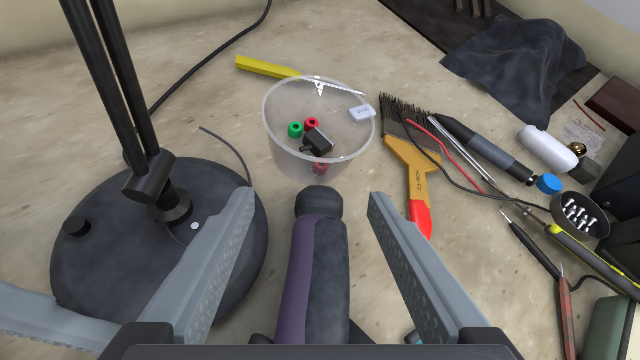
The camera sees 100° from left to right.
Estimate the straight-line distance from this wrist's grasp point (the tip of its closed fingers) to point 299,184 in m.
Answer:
0.134

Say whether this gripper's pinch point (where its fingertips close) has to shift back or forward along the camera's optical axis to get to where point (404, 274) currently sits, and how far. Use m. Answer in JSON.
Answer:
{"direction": "back", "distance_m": 0.062}

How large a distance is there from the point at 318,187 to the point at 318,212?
2.8 centimetres

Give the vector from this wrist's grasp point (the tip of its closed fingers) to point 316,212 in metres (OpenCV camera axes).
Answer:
(0.002, 0.016, 0.074)

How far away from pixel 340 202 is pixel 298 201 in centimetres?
3.9

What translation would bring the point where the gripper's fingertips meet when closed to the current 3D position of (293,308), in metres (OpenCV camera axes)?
(-0.013, 0.076, 0.020)

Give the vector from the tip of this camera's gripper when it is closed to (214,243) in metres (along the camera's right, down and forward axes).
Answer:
(-0.036, 0.011, -0.063)

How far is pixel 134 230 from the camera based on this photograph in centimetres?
21.3

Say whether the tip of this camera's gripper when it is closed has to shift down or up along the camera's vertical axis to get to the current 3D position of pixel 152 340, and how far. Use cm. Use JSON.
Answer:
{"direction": "down", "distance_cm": 2.5}

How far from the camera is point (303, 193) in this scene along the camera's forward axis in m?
0.253

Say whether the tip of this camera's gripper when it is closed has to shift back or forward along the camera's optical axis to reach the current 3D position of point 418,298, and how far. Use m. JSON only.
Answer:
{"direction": "back", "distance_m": 0.075}

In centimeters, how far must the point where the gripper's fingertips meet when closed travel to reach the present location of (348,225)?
12.9

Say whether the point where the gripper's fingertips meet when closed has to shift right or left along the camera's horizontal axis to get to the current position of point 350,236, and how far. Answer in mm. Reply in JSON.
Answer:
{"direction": "right", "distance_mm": 37}

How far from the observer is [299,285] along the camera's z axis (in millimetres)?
198

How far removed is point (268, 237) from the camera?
10.37 inches

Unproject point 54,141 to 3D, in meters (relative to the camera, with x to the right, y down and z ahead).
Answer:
(-0.267, -0.039, 0.271)

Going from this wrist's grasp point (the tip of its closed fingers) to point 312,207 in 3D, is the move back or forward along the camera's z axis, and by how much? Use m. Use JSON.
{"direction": "forward", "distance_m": 0.078}

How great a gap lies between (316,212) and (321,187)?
0.029 meters

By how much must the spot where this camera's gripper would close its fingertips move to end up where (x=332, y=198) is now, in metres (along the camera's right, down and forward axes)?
(0.017, 0.004, 0.082)

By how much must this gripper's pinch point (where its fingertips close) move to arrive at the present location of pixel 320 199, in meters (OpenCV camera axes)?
(0.005, 0.005, 0.079)
